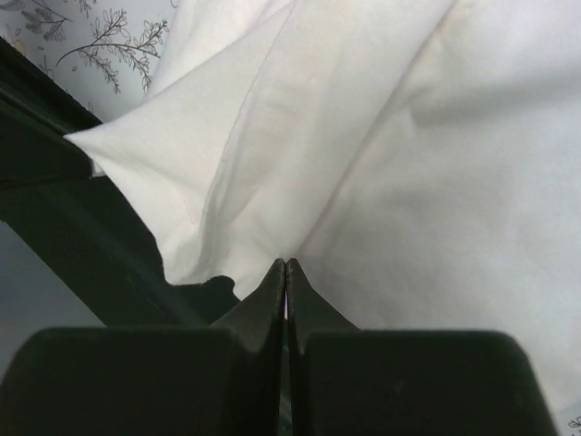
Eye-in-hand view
Point (333,198) is how far from the camera, in cm?
14.0 centimetres

What's the depth of point (515,149) in this frame, in cm?
11.0 centimetres

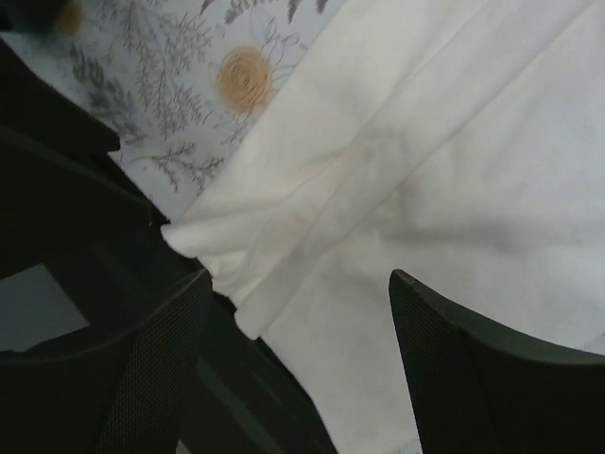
Point (21,362) is how far from the camera, in cm?
5.3 centimetres

What's the depth of point (540,323) in this frame, in cm?
18.1 centimetres

